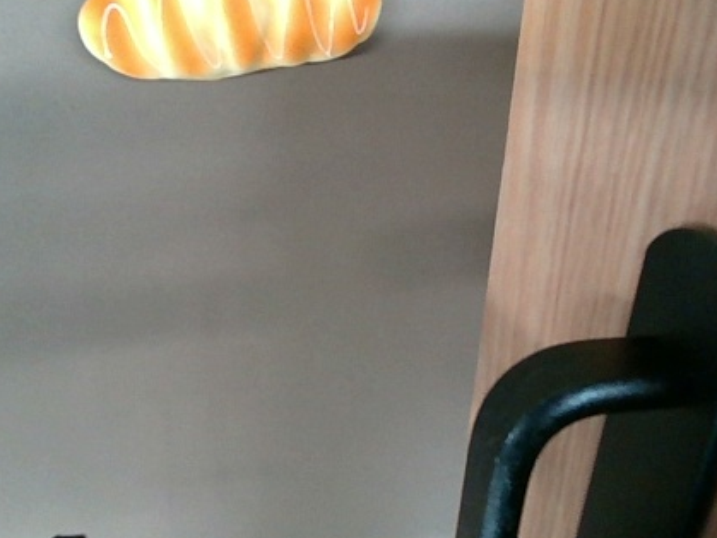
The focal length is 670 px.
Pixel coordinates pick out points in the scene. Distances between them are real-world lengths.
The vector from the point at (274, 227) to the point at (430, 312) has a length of 11 cm.
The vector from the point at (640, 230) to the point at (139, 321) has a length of 30 cm.
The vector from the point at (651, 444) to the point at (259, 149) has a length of 26 cm.
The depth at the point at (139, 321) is 37 cm.
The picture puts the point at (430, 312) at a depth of 40 cm.
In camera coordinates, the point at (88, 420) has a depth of 40 cm.
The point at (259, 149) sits 35 cm from the camera.
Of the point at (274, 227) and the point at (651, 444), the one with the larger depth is the point at (274, 227).
